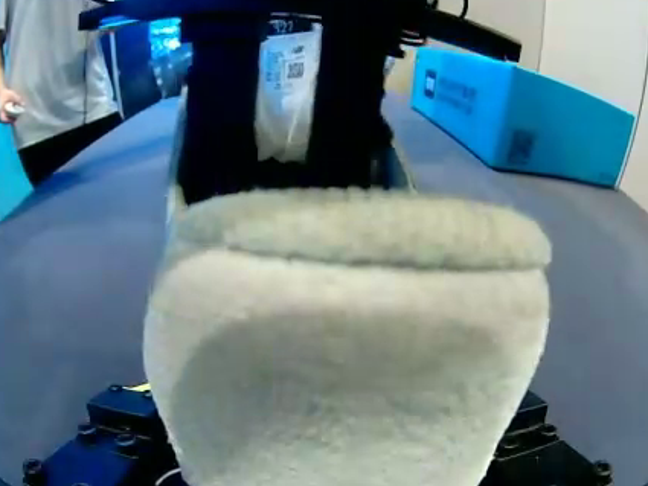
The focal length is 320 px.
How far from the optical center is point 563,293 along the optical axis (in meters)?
0.18

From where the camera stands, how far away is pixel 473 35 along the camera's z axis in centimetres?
7.4

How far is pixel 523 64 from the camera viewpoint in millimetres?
1622

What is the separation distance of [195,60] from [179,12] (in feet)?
0.05

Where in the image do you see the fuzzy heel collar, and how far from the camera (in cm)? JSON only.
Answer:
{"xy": [343, 338], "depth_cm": 4.1}

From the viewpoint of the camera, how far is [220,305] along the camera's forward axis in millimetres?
41

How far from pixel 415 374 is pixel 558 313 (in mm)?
196

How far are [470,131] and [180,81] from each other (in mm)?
2065

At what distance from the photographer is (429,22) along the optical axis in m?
0.07

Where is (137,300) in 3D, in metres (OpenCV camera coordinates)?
(-0.115, 0.035, 0.173)

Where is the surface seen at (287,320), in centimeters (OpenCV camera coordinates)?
(-0.5, 1.0, 4.1)

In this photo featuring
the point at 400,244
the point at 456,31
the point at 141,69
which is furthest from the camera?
the point at 141,69

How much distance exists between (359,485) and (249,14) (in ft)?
0.36

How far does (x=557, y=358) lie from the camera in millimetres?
141

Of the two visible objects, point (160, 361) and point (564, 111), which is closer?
point (160, 361)

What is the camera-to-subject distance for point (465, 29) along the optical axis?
0.240 ft

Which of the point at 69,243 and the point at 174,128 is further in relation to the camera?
the point at 174,128

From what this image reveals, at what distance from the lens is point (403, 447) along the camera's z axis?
0.146 ft
